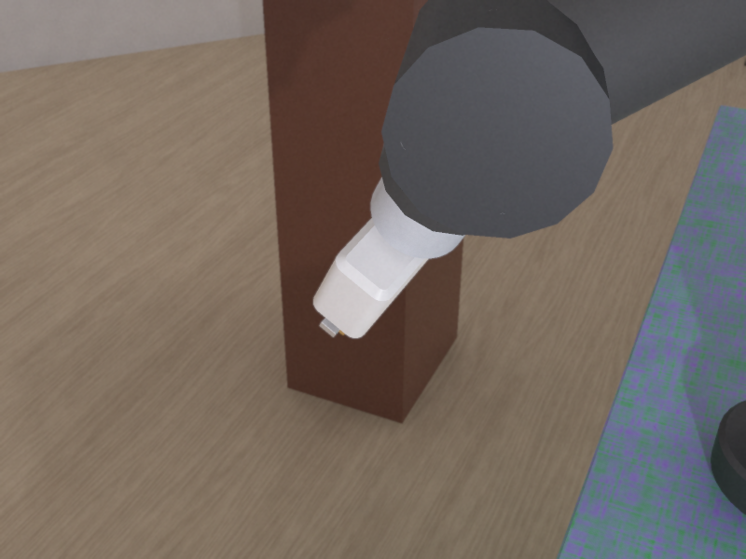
Looking through the camera, the surface at (236, 370) is about 6 ft away.
Looking through the camera, the surface at (248, 509) is about 5 ft away.
Looking through the camera, the surface at (105, 374) is about 6 ft away.
Looking through the camera, the surface at (395, 58) is about 4 ft away.
Looking through the camera, the surface at (705, 239) is about 3 ft away.
The distance separating the surface at (248, 509) and the surface at (705, 239) is roughly 3 ft.
Measured point to point, the surface at (547, 130) and the surface at (105, 374) are 6 ft apart.
